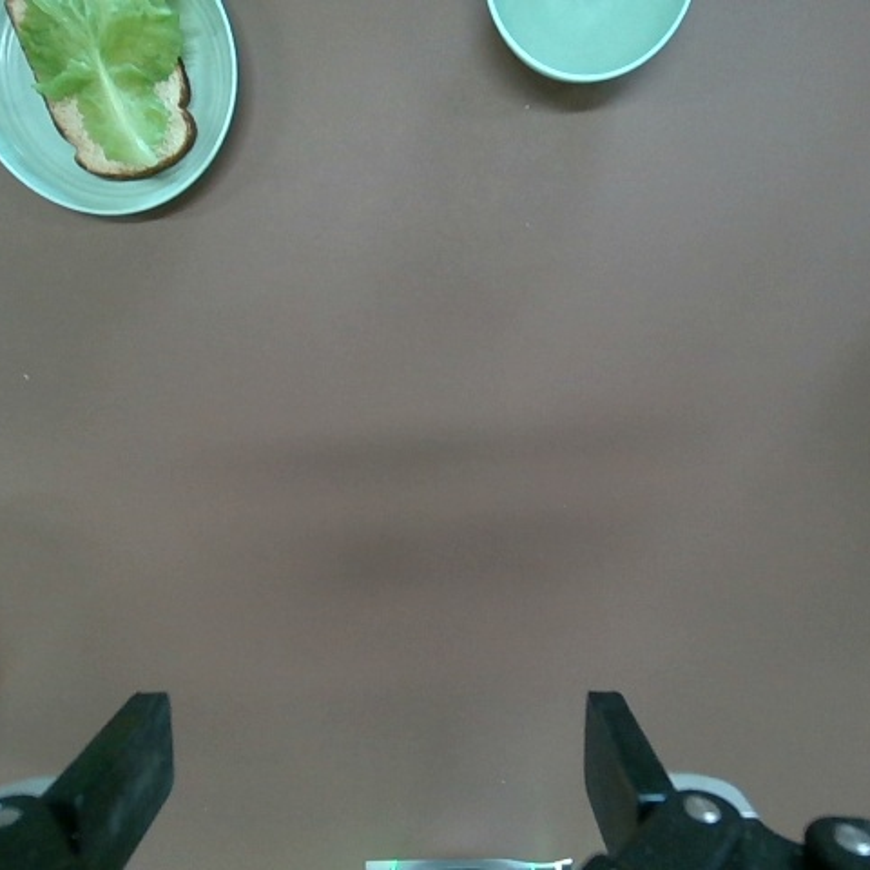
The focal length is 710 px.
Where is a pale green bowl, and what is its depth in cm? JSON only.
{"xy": [573, 40], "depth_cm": 48.3}
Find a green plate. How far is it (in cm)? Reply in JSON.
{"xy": [9, 113], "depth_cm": 51.0}
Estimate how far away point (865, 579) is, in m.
0.575
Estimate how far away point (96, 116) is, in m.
0.485
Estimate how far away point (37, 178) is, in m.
0.515
